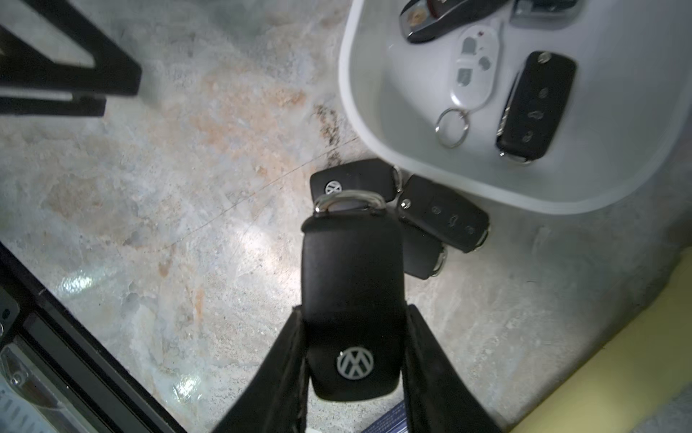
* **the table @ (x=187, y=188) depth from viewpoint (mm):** 212
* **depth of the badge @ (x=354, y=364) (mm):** 76
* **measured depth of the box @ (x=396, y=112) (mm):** 191
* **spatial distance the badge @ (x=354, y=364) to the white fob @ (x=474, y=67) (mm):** 197
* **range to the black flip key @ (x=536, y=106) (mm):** 167
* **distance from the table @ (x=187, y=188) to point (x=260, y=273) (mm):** 95
